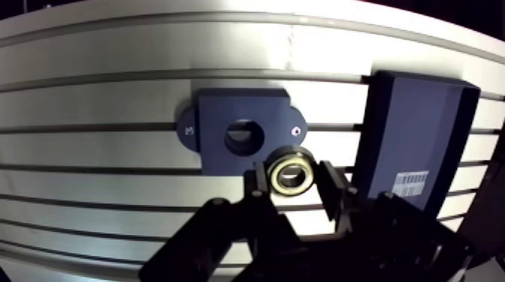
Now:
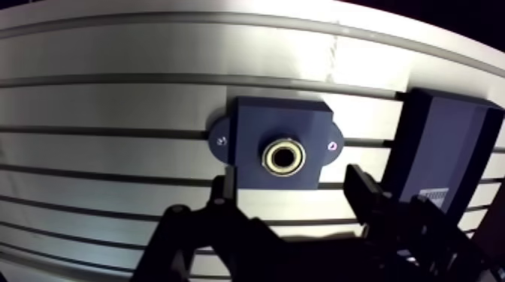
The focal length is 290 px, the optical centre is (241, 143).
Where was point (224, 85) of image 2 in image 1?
[188, 79]
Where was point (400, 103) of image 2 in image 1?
[366, 87]
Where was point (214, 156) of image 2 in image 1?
[184, 145]
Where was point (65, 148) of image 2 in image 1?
[54, 146]
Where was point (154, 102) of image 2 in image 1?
[128, 98]
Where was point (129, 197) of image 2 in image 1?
[113, 188]
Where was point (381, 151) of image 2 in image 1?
[350, 134]
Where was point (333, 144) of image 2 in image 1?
[297, 129]
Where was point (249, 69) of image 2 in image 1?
[211, 62]
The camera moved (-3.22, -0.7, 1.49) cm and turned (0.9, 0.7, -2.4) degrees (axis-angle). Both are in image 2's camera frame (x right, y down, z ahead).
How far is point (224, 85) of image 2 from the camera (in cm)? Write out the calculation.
In image 1: (188, 79)
Lens distortion: small
Corrected for the turn = (188, 79) rotated by (-0.9, -0.7, 2.4) degrees = (187, 81)
Disparity in x = 187 - 224 = -37 px
Pixels from centre = 187 - 241 = -54 px
Depth = (focal length * move right - pixels from centre * move ahead) / disparity = (290 * (-3.22) - (-54) * 1.49) / (-37) = (-933.8 - (-80.46)) / (-37) = -853.34 / (-37) = 23.1 cm
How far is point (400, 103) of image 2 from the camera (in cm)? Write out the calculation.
In image 1: (366, 87)
Lens distortion: too large to triangulate
Depth ≈ 24.1 cm
